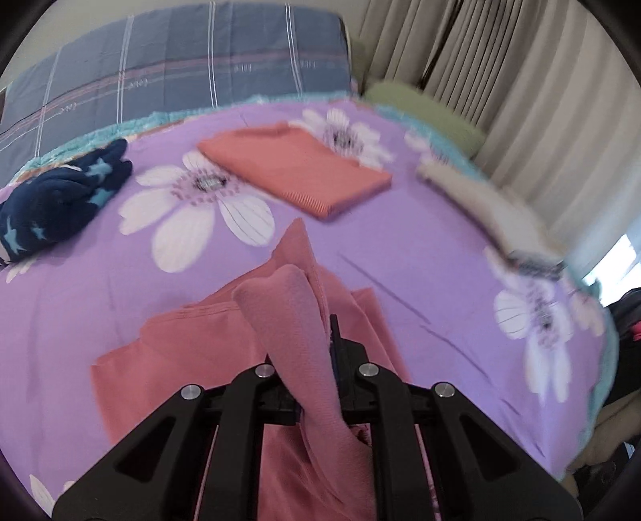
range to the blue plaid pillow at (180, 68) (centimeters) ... 52.4
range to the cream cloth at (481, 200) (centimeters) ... 30.5
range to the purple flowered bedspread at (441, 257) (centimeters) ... 25.5
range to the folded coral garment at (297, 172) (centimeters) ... 30.9
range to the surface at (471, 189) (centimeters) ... 33.7
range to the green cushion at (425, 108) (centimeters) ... 75.5
